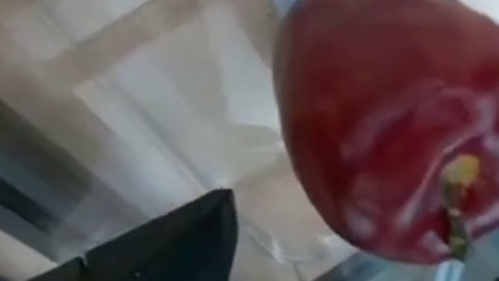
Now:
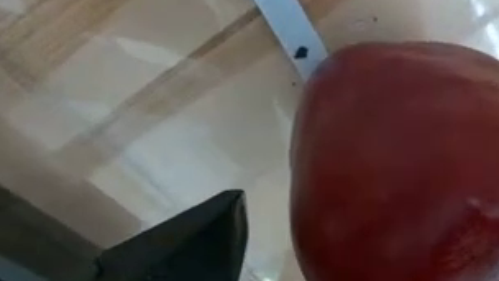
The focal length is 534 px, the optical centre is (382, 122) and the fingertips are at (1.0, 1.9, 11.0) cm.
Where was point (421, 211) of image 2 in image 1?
[397, 90]
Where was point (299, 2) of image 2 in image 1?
out of view
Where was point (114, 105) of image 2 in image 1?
[105, 22]
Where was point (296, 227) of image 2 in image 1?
[287, 119]
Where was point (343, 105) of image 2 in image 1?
[328, 22]
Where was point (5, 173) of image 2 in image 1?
out of view
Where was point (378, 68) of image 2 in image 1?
out of view
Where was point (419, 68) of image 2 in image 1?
out of view
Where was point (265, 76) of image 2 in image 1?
[244, 7]
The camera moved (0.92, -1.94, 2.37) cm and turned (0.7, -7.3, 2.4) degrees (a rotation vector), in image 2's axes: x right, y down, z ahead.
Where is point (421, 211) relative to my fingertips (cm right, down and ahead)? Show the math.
Match in image 1: (397, 90)
Lens distortion: small
With the camera's turn undone = (397, 90) rotated by (-0.7, 7.3, -2.4) degrees = (464, 94)
Shift in y = 94 - 211 = -117 px
Pixels from centre = 94 - 122 = -28 px
Depth = (focal length × move down - pixels from centre × move ahead) / shift = (534 × (-1.94) - (-28) × 2.37) / (-117) = (-1035.96 - (-66.36)) / (-117) = -969.6 / (-117) = 8.3 cm
Right of the camera = (x - centre x) × depth / focal length = (421 - 382) × 8.3 / 534 = 0.6 cm
Down from the camera = (y - centre y) × depth / focal length = (211 - 122) × 8.3 / 534 = 1.4 cm
Offset = (right, down, depth) - fingertips = (0.6, 1.4, 8.3) - (1.0, 1.9, 11.0) = (-0.4, -0.5, -2.7) cm
Would closing now pinch that exact spot? maybe
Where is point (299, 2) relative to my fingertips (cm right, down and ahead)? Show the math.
Match in image 1: out of view, so can't triangulate
Depth ≈ 13.5 cm
Right of the camera = (x - centre x) × depth / focal length = (299 - 382) × 13.5 / 534 = -2.1 cm
Down from the camera = (y - centre y) × depth / focal length = (2 - 122) × 13.5 / 534 = -3.0 cm
Offset = (right, down, depth) - fingertips = (-2.1, -3.0, 13.5) - (1.0, 1.9, 11.0) = (-3.1, -4.9, 2.5) cm
Would closing now pinch that exact spot? no
